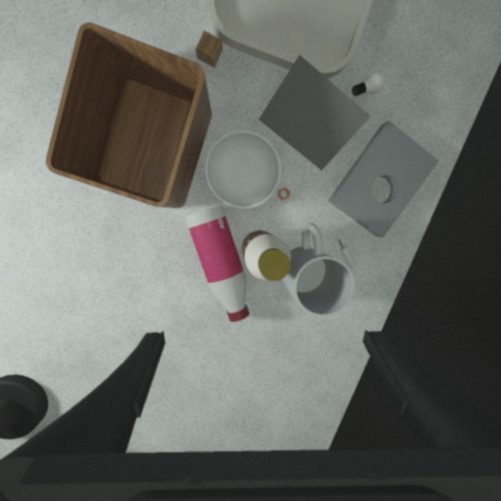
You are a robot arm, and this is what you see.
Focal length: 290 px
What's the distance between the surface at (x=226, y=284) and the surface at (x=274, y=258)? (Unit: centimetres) About 11.9 cm.
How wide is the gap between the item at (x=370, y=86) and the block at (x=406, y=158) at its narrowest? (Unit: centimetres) About 4.0 cm.
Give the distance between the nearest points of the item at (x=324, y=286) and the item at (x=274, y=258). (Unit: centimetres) About 1.3 cm.
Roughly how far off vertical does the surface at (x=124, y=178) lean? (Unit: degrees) About 90 degrees.
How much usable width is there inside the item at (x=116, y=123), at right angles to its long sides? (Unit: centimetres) About 11.4 cm.
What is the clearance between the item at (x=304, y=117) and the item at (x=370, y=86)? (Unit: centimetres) About 2.7 cm.
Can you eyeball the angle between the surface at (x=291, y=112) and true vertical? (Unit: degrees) About 56 degrees.
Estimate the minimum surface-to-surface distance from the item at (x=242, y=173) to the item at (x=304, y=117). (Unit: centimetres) About 2.8 cm.
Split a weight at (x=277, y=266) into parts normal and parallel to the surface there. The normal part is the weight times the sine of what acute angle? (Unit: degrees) About 90 degrees.
